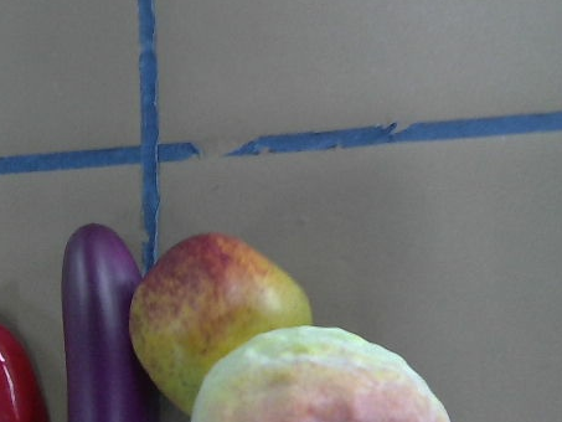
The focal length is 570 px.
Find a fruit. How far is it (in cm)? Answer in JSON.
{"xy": [211, 294], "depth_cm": 23.0}
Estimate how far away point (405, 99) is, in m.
0.305
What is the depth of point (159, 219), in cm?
30.9
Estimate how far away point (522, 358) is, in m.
0.279
